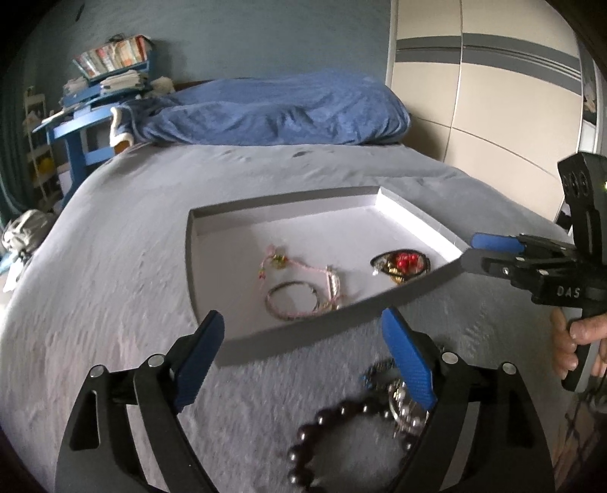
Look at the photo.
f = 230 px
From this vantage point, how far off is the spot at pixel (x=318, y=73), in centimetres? 106.6 cm.
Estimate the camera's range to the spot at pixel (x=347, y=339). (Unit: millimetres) 171 mm.
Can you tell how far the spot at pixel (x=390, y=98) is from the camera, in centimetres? 91.4 cm.
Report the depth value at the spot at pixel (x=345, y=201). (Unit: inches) 13.5 in.
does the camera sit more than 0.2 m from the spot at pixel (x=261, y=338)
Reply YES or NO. NO.
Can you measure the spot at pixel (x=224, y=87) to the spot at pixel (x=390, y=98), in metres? 0.842 m.
